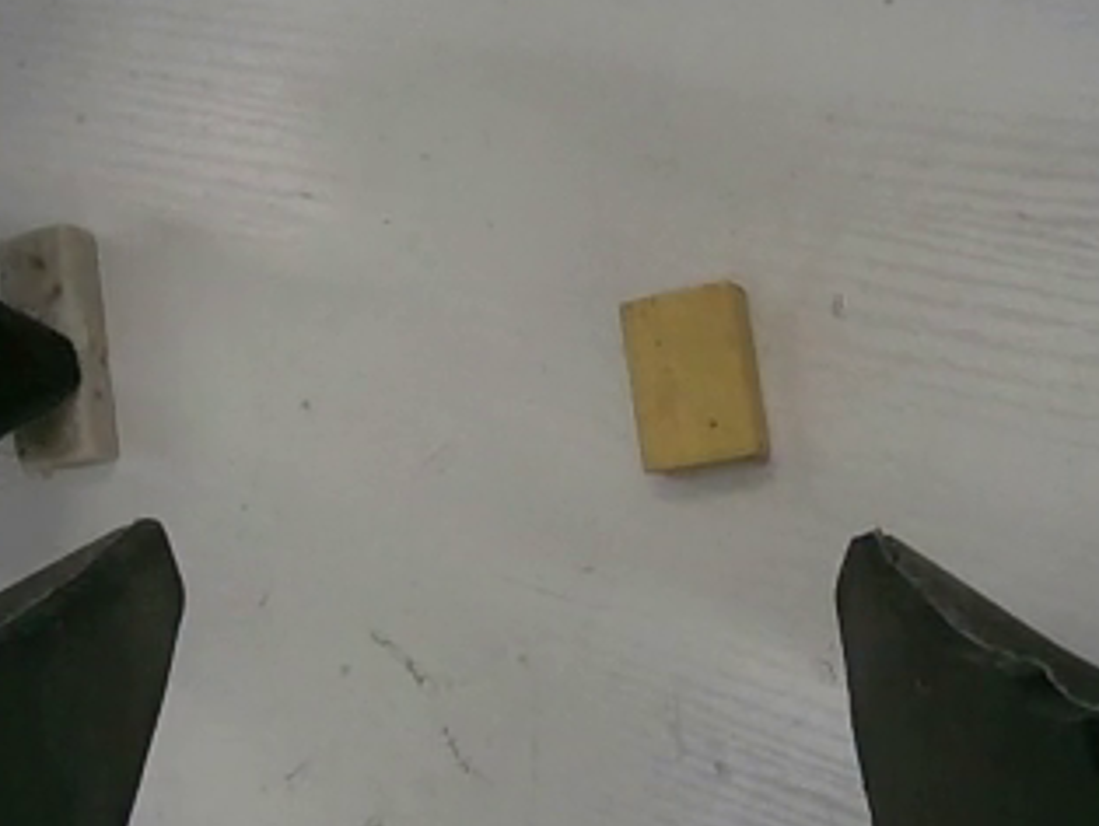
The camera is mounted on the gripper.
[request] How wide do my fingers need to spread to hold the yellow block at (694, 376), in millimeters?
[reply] Roughly 23 millimeters
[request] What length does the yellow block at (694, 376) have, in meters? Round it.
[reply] Roughly 0.03 meters
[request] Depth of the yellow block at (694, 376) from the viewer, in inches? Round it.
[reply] Roughly 10 inches
